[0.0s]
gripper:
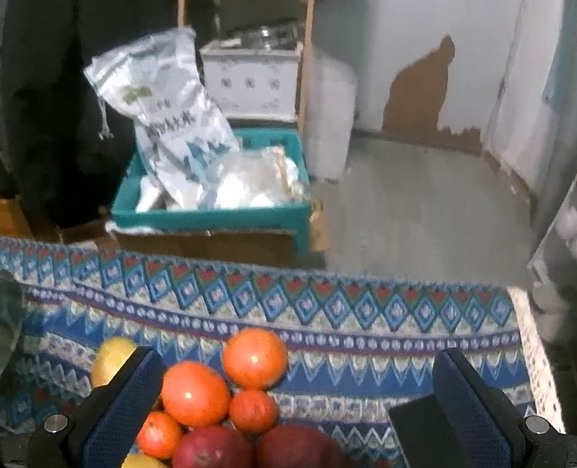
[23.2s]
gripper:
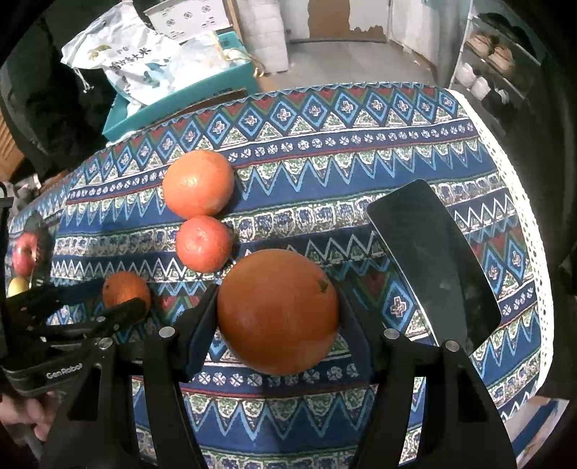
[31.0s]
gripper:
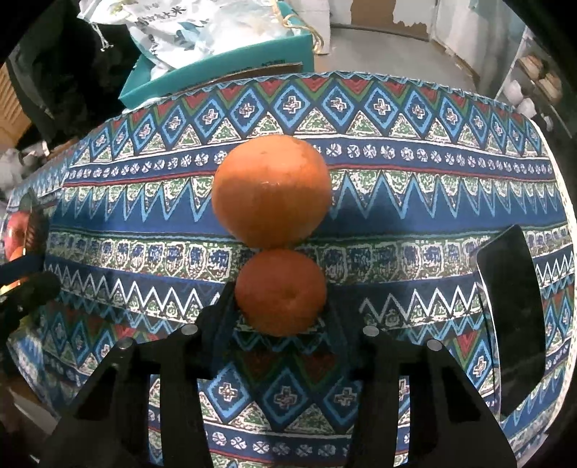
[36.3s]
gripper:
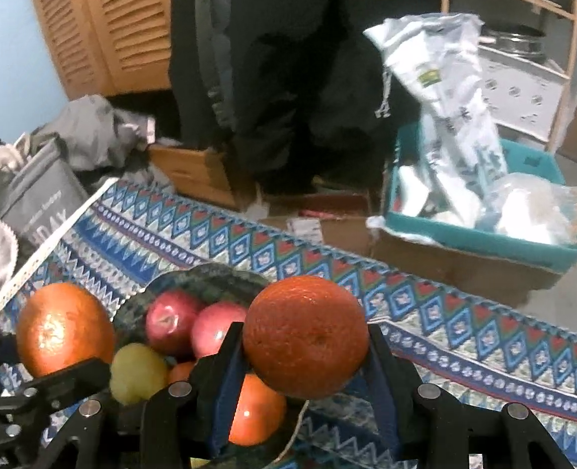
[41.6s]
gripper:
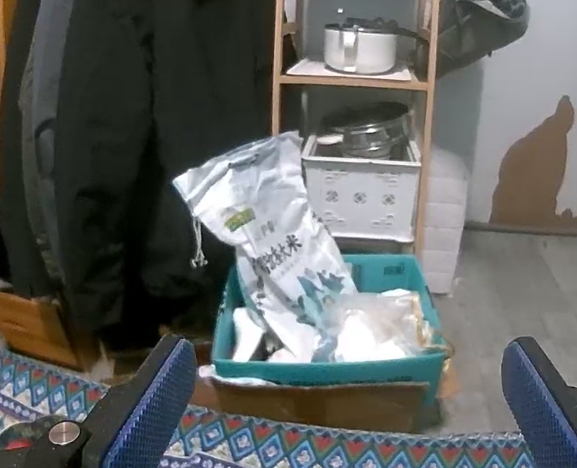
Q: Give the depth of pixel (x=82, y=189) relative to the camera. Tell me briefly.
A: That's 65.6 cm.
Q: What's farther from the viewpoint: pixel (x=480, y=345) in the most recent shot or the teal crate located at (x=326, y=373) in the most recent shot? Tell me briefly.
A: That's pixel (x=480, y=345) in the most recent shot.
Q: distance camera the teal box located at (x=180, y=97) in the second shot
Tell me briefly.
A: Around 34.4 cm.
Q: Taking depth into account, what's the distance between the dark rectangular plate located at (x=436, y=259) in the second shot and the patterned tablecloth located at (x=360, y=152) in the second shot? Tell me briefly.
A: About 12.8 cm apart.
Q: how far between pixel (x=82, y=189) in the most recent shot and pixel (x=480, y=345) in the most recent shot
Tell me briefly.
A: 105.3 cm
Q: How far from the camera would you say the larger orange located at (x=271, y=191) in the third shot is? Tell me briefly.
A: 9.7 cm, roughly.
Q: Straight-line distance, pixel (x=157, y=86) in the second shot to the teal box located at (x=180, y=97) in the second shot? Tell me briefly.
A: Best guess: 11.6 cm.
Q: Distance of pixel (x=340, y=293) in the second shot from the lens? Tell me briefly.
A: 10.1 cm or so.
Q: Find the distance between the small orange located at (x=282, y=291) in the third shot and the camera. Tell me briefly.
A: It's roughly 9.2 cm from the lens.
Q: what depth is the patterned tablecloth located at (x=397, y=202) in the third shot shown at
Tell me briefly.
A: I'd say 13.9 cm.
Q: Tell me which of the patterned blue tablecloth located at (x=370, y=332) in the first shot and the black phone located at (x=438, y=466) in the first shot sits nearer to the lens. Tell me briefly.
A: The nearer one is the black phone.
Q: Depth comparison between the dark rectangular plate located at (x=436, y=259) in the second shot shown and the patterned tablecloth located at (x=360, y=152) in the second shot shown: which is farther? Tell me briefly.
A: The patterned tablecloth is deeper.
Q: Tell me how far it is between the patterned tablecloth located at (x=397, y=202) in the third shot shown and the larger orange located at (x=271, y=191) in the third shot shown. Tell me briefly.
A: Roughly 9.6 cm.
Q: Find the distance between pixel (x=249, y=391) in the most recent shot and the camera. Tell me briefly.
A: About 66.7 cm.
